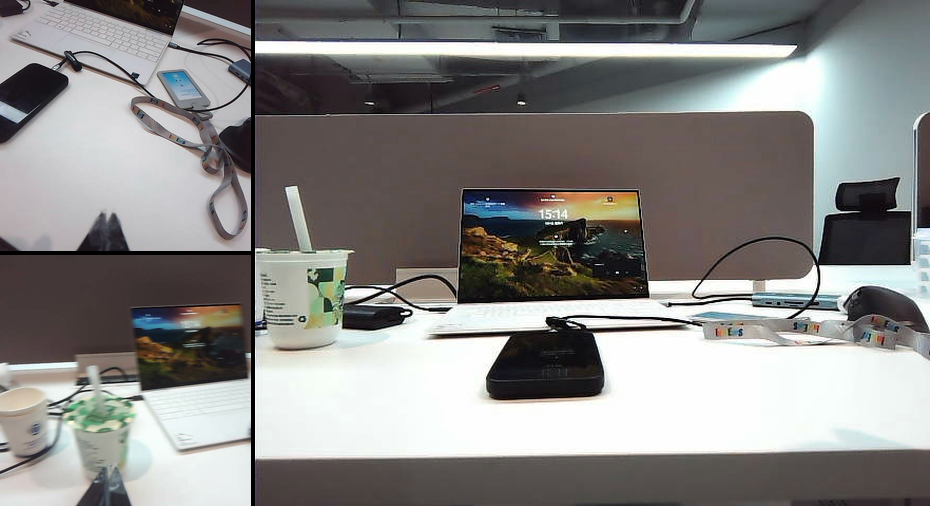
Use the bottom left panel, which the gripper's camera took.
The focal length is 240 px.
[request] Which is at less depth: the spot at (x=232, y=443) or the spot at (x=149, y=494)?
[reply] The spot at (x=149, y=494).
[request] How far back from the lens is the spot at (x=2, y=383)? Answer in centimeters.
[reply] About 54.0 cm.
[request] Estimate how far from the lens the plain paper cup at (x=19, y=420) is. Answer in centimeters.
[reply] About 32.0 cm.
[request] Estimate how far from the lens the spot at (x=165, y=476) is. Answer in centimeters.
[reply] About 32.6 cm.
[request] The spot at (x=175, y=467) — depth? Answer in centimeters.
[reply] About 34.0 cm.
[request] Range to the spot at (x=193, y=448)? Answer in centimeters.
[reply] About 37.6 cm.
